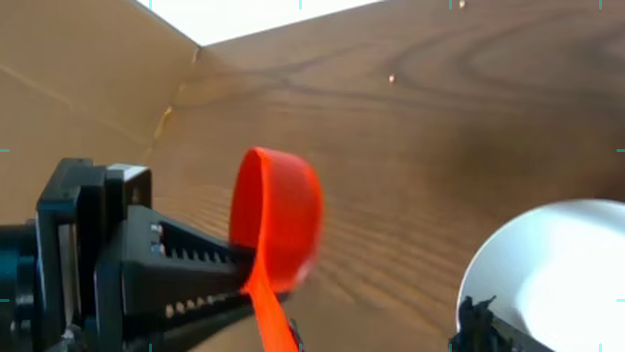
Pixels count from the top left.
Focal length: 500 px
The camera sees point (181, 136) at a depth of 848 millimeters.
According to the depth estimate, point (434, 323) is 392 millimeters from the camera.
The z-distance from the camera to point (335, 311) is 461 millimeters.
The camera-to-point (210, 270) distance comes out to 193 millimeters.
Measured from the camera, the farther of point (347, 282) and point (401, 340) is point (347, 282).
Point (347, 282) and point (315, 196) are 286 millimeters apart.
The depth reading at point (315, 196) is 197 millimeters.
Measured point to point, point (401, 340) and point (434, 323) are 32 millimeters apart.
